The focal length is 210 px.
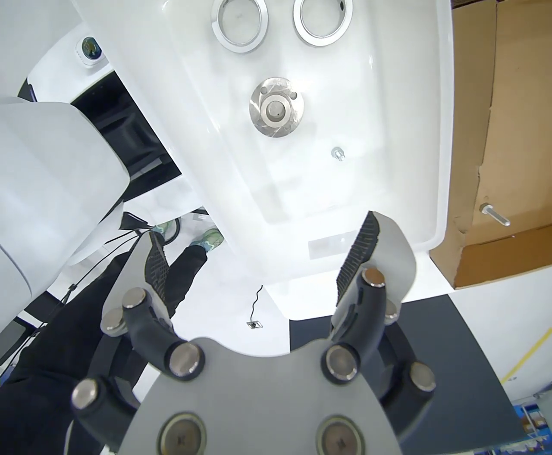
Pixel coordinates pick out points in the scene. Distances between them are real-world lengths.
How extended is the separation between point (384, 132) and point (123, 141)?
0.663 meters

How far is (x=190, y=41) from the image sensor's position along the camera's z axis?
0.186 metres

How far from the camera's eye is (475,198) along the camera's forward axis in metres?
0.190

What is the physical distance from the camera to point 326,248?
1.093 feet

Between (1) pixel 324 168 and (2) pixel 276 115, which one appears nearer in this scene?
(2) pixel 276 115

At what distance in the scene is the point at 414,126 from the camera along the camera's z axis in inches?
8.51

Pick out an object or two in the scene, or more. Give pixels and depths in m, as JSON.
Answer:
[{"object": "flanged disc", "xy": [276, 107], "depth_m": 0.215}]

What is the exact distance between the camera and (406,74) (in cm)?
18.9

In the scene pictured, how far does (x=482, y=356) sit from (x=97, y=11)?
4.134ft

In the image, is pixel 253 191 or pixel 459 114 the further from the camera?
pixel 253 191

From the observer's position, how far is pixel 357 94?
0.203 m

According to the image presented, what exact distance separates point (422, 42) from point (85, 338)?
1000 millimetres

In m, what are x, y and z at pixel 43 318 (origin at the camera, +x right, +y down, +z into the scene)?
(-1.414, 0.624, 1.250)

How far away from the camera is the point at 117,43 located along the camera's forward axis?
0.187 meters

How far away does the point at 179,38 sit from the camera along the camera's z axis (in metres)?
0.185

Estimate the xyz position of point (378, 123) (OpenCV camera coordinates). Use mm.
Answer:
(122, -105, 217)

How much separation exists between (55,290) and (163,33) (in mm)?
2098

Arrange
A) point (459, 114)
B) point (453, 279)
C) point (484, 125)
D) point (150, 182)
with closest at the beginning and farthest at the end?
point (484, 125)
point (459, 114)
point (453, 279)
point (150, 182)
